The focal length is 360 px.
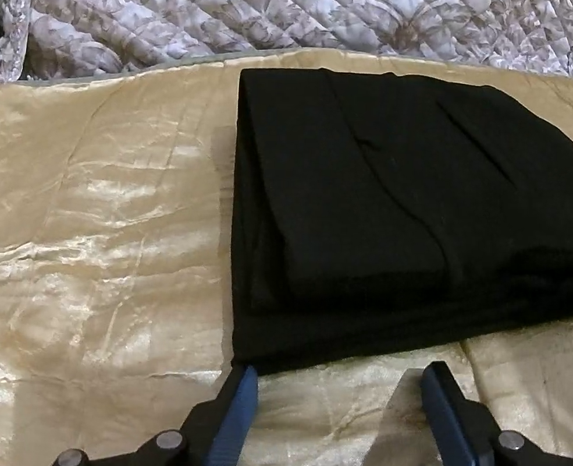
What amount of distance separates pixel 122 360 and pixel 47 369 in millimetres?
41

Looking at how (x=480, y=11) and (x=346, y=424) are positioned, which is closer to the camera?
(x=346, y=424)

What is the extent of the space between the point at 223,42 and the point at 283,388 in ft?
1.22

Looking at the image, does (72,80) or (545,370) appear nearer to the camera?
(545,370)

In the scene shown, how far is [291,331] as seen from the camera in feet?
0.37

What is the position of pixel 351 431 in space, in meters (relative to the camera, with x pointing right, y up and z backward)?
(0.019, -0.063, -0.100)

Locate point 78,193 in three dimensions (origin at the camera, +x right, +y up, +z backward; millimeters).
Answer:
(-136, 29, -204)

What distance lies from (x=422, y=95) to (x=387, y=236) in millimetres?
132

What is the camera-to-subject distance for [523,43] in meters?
0.37

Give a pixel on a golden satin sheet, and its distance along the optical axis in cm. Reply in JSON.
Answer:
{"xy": [51, 224], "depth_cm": 18.6}

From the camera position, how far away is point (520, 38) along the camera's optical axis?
0.37 m

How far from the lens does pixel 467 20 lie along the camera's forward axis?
1.120ft

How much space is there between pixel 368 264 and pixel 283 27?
34.6 cm

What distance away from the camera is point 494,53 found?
380 mm

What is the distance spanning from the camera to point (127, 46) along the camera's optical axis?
34.4 cm

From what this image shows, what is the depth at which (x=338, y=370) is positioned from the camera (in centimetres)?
11.6

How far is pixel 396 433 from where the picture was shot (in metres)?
0.10

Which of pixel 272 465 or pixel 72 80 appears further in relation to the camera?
pixel 72 80
